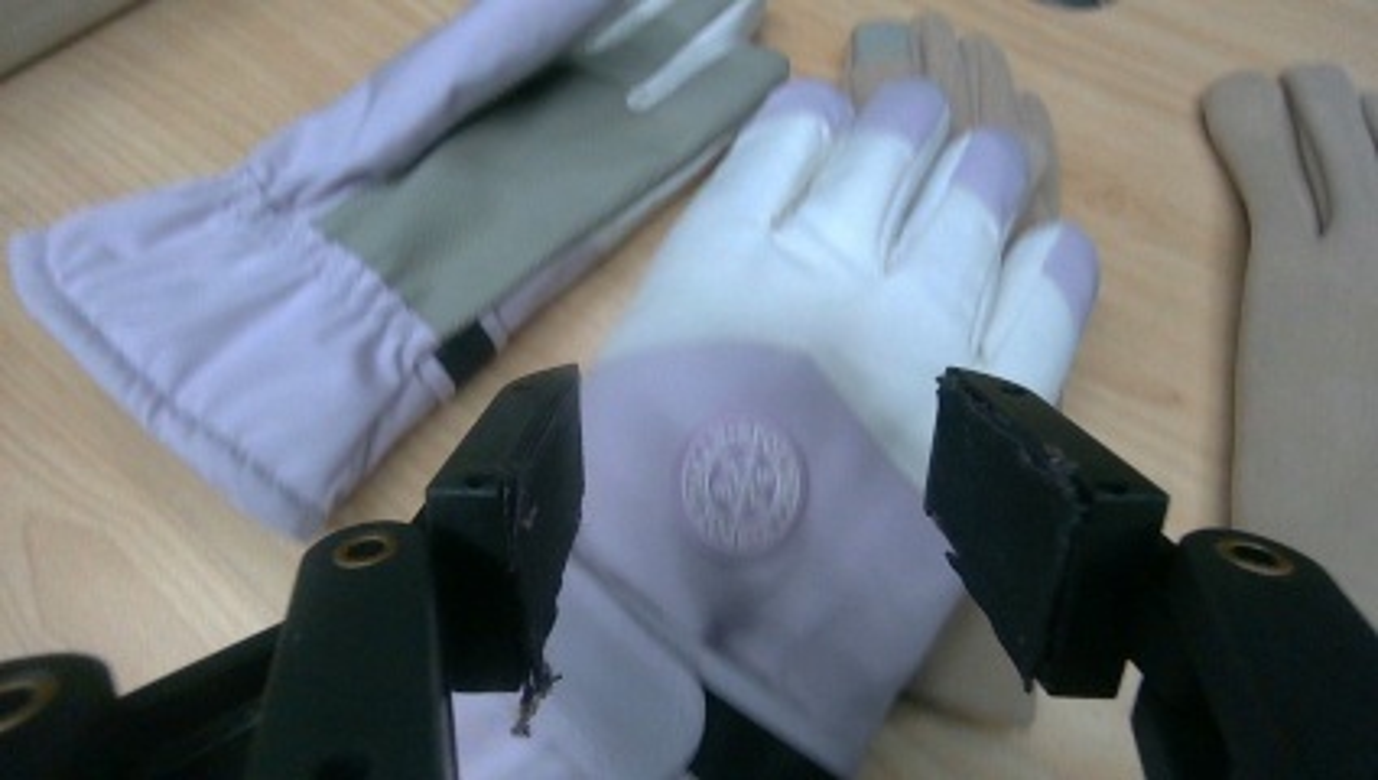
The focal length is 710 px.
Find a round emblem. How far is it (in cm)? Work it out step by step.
Location: (742, 479)
Endpoints: (742, 420), (742, 557)
Apparent size = 557 - 420 = 137 px
Physical size ≈ 2.9 cm
Distance = focal length * physical size / apparent size = 710 * 2.9 / 137 = 15.0 cm
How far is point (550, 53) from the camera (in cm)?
21.0
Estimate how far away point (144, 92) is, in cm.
26.4
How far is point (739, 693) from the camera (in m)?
0.145
